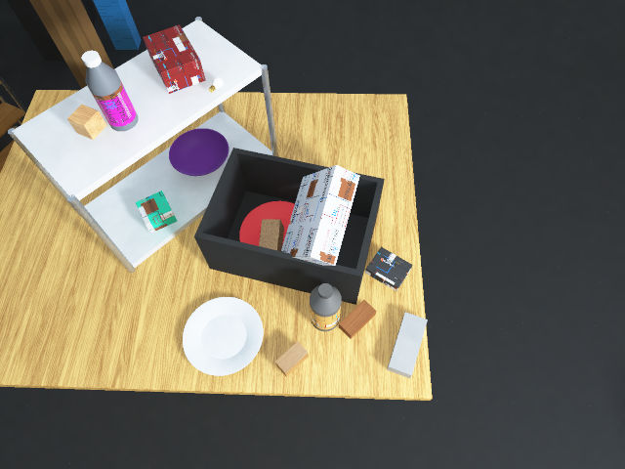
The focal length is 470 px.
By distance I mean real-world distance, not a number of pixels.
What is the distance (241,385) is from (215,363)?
0.078 metres

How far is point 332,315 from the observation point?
102.8 centimetres

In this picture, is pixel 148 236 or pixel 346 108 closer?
pixel 148 236

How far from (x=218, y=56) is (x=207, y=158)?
0.327 meters

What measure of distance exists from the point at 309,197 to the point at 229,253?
0.225 meters

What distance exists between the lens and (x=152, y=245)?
1.219 metres

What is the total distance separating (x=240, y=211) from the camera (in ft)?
4.205

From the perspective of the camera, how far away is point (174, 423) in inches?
73.23

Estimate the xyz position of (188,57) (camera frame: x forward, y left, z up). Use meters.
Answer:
(1.011, 0.263, 0.378)

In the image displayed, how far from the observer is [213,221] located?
1.113m

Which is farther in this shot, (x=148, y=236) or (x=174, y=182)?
(x=174, y=182)

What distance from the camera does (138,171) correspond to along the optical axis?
1.333 meters

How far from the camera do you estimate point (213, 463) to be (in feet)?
5.871

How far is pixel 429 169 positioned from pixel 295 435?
1.424 m

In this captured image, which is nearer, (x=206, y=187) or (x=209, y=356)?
(x=209, y=356)

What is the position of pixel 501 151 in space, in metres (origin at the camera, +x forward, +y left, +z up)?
(2.476, -0.987, 0.431)

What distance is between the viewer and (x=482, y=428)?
6.014 ft

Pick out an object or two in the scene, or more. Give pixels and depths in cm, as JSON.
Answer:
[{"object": "plate", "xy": [223, 336], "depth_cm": 111.5}, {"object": "box", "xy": [175, 59], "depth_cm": 100.9}, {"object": "block", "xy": [407, 345], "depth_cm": 107.0}]
